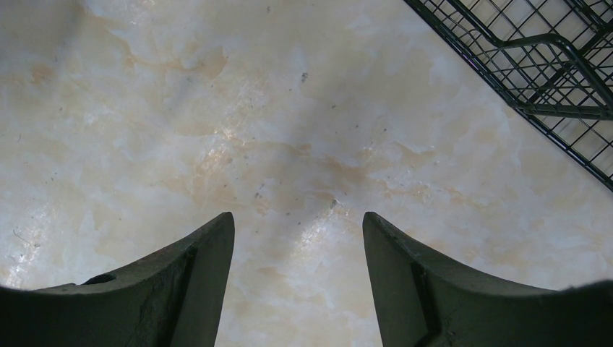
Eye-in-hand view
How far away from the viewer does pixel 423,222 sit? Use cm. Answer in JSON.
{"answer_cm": 21.5}

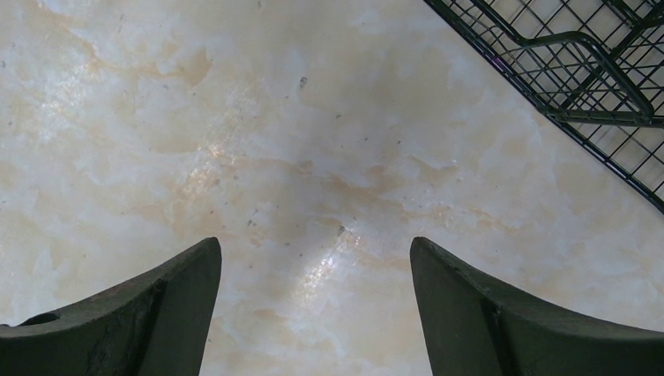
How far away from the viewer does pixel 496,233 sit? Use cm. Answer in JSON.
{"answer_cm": 22.3}

